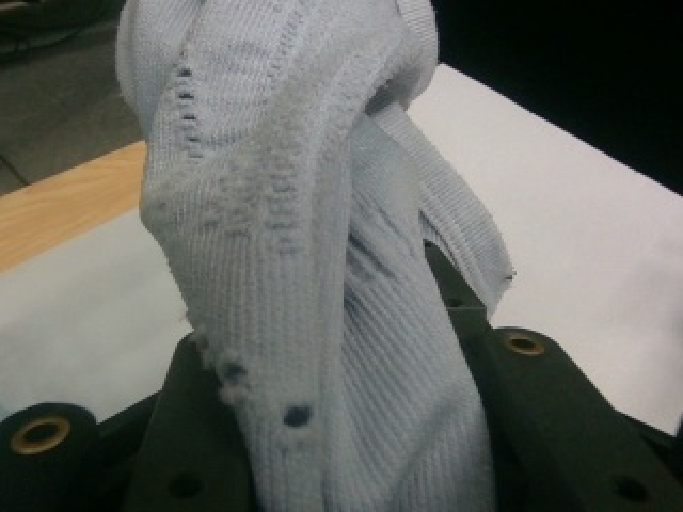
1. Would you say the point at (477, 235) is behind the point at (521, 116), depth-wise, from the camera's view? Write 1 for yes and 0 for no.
0
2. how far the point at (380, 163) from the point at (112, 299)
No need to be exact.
~28 cm
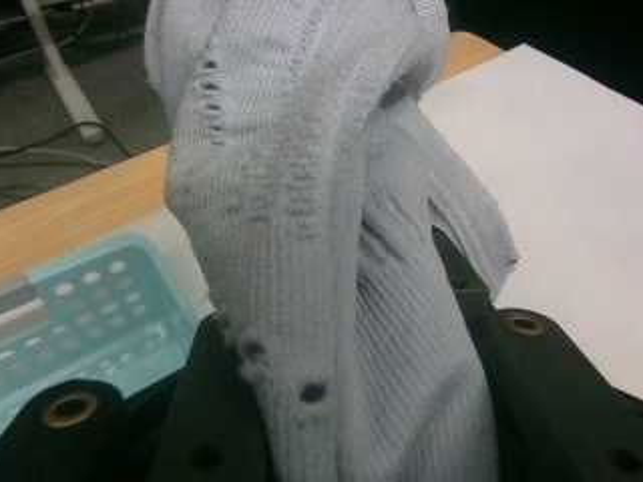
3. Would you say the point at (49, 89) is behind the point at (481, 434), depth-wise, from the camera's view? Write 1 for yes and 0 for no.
1
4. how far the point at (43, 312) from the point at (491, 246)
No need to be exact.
~24 cm
